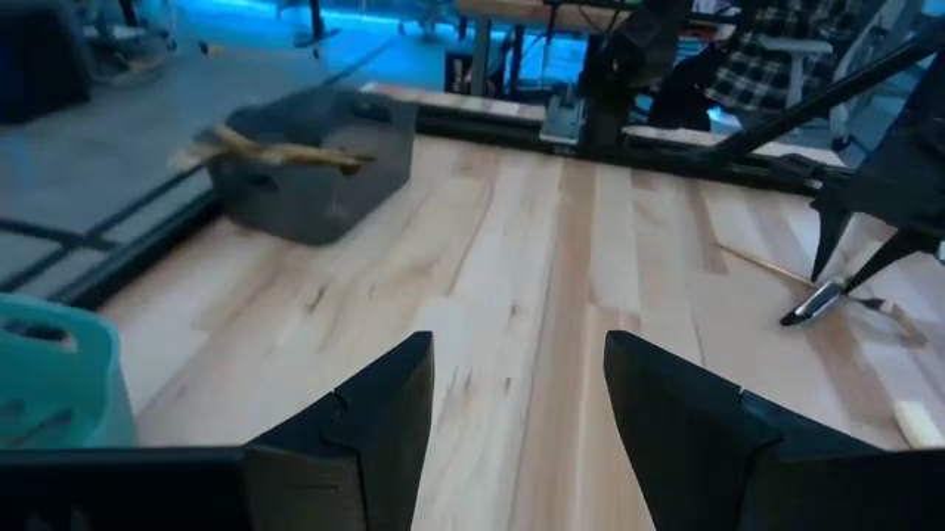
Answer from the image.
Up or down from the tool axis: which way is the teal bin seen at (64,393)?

down

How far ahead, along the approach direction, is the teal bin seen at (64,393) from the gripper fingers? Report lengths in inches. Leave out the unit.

5.1

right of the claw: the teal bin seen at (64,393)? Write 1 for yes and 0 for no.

0

